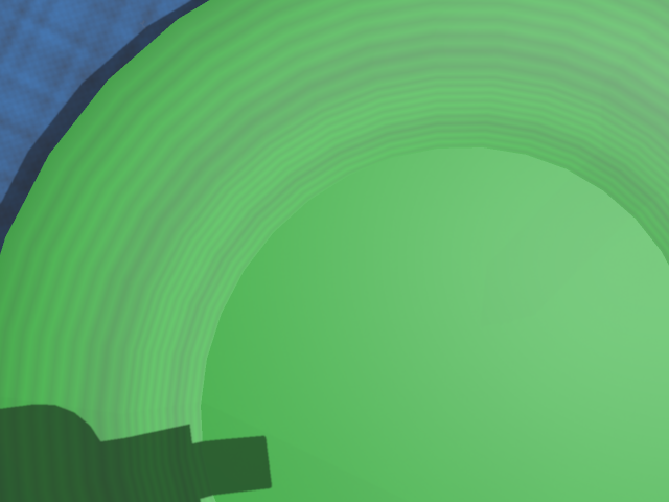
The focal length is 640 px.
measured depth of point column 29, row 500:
6 inches
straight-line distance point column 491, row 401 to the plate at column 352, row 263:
2 inches
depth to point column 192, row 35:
6 inches
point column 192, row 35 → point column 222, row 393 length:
4 inches
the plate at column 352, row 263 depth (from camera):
7 inches
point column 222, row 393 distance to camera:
7 inches
